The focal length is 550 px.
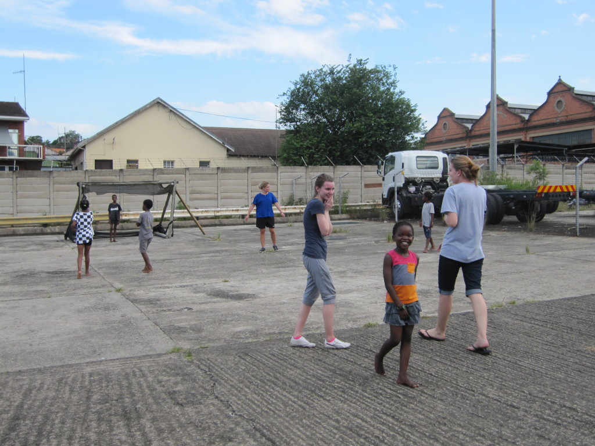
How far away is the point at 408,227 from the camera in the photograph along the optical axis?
435 cm

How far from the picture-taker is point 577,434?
3.37m

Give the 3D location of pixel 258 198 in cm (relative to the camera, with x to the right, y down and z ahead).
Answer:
(-92, -58, 1322)

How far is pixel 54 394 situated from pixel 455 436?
2.91m

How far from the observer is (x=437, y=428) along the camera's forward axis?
3465mm

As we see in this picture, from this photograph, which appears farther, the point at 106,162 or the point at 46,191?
the point at 106,162

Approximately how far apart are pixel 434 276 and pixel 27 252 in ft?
34.1

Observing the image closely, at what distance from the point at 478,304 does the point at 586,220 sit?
55.0 feet

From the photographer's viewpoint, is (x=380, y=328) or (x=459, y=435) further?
(x=380, y=328)

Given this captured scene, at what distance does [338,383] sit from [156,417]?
1.39 metres

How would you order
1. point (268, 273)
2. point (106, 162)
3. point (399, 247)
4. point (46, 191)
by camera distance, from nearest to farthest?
point (399, 247)
point (268, 273)
point (46, 191)
point (106, 162)

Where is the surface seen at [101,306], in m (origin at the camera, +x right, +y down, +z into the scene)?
(-2.58, 1.11, 7.30)

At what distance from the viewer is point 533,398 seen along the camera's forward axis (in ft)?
12.9

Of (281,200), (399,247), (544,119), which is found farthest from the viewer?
(544,119)

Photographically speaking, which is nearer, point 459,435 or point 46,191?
point 459,435

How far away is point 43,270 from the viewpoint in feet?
35.1

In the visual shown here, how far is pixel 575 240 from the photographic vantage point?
1360 centimetres

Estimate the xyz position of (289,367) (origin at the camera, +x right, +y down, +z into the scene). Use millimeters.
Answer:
(-72, 1228, 4715)

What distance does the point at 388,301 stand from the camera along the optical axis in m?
4.32

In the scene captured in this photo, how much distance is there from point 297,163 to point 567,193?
69.9ft

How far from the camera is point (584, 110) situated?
44.8 metres

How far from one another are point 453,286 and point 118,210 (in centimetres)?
1366

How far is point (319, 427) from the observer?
11.6 feet
